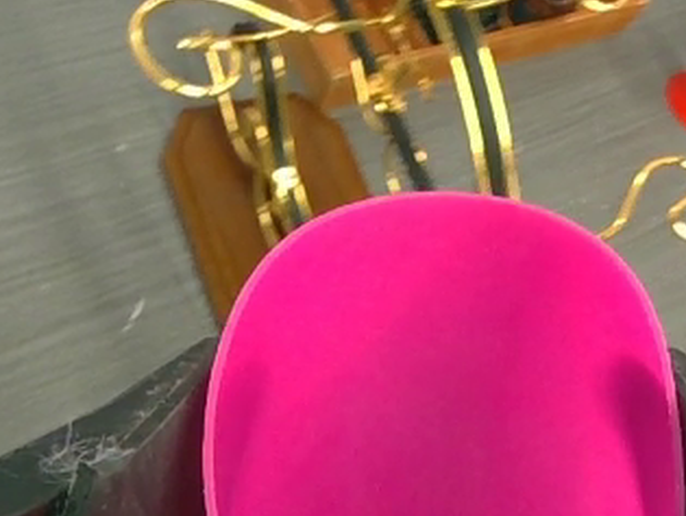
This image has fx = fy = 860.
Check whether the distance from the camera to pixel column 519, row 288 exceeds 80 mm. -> yes
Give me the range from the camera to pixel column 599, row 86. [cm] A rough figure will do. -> Approximately 77 cm.
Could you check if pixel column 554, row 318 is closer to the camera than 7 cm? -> no
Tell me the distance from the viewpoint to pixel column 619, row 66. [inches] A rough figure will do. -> Roughly 31 in.
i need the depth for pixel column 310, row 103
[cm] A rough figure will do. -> About 66 cm from the camera.
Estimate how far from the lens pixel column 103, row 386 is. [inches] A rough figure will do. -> Maybe 21 in.
